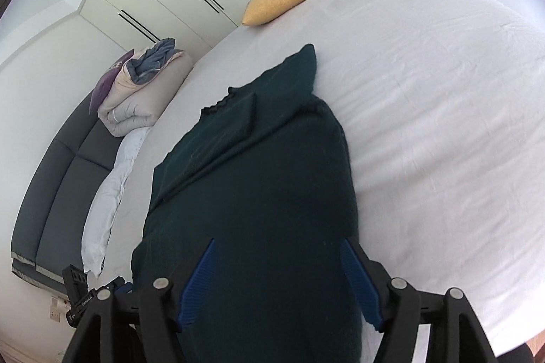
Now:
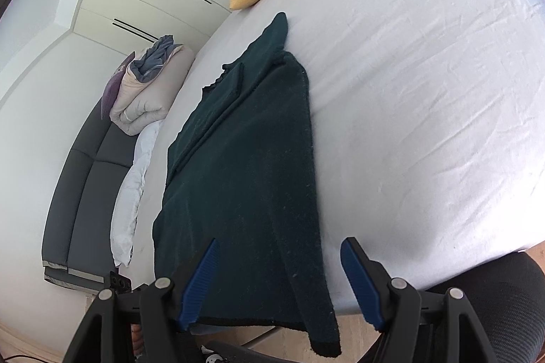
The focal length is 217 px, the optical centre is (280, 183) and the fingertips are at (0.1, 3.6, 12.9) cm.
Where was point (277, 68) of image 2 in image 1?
[307, 118]
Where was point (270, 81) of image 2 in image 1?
[297, 133]
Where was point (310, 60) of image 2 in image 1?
[350, 118]
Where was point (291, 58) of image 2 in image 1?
[328, 112]
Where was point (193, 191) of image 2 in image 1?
[184, 232]
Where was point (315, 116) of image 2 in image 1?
[358, 199]
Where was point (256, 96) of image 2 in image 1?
[276, 145]
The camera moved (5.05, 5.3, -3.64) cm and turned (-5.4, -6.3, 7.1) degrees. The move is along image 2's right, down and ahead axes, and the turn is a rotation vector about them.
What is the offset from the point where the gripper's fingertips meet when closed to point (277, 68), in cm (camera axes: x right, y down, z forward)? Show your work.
Same point in image 1: (307, 118)
Lens distortion: noticeable, but triangulation still works here
Corrected for the turn = (307, 118) rotated by (5.4, 6.3, -7.1) degrees = (323, 89)
Disparity in x = 323 - 277 = 46 px
Pixels from centre = 323 - 280 = 43 px
Depth = (focal length * move right - pixels from centre * move ahead) / disparity = (217 * 5.05 - 43 * (-3.64)) / 46 = (1095.85 - (-156.52)) / 46 = 1252.37 / 46 = 27.2 cm
Right of the camera ~ -0.3 cm
Down from the camera ~ -16.0 cm
Offset = (right, down, depth) - fingertips = (-0.3, -16.0, 27.2) - (0.1, 3.6, 12.9) = (-0.4, -19.6, 14.3) cm
Between the fingers? no
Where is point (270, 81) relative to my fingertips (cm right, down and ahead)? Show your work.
Same point in image 1: (297, 133)
Lens distortion: small
Corrected for the turn = (297, 133) rotated by (5.4, 6.3, -7.1) degrees = (314, 107)
Disparity in x = 314 - 270 = 44 px
Pixels from centre = 314 - 280 = 34 px
Depth = (focal length * move right - pixels from centre * move ahead) / disparity = (217 * 5.05 - 34 * (-3.64)) / 44 = (1095.85 - (-123.76)) / 44 = 1219.61 / 44 = 27.7 cm
Right of the camera ~ -1.3 cm
Down from the camera ~ -14.0 cm
Offset = (right, down, depth) - fingertips = (-1.3, -14.0, 27.7) - (0.1, 3.6, 12.9) = (-1.4, -17.6, 14.8) cm
Between the fingers? no
